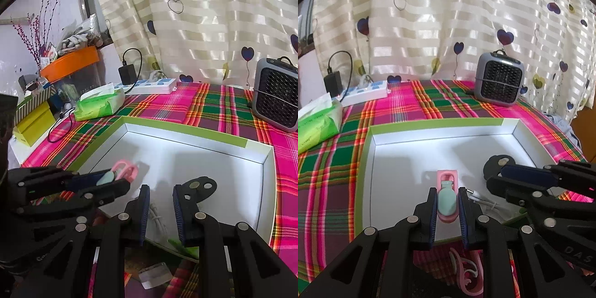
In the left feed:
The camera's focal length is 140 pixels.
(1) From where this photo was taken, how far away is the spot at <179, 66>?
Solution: About 39.0 centimeters.
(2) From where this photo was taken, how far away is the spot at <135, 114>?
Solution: About 31.4 centimeters.
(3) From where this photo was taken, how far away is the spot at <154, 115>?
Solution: About 29.6 centimeters.
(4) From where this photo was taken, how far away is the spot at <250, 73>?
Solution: About 28.9 centimeters.
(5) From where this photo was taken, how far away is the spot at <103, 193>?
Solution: About 11.6 centimeters.
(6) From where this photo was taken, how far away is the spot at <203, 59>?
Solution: About 33.8 centimeters.
